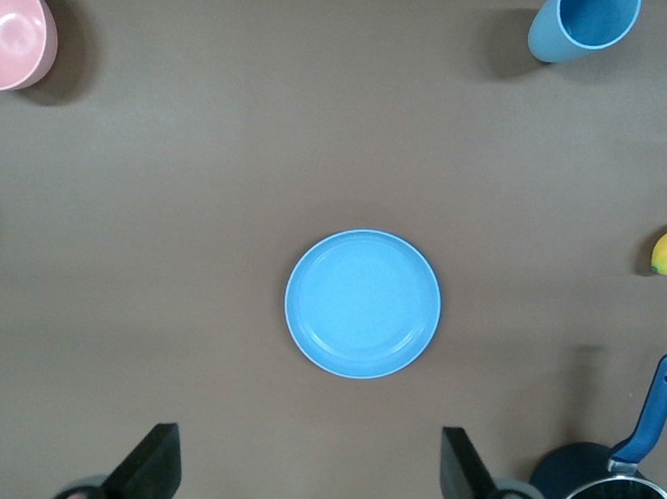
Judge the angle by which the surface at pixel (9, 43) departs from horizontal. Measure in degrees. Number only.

3

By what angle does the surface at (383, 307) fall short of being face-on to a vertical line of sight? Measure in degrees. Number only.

1

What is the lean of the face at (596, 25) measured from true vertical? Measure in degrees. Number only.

13

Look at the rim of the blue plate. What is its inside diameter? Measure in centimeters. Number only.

18.2

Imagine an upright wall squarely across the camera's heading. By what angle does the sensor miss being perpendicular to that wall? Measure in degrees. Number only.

9

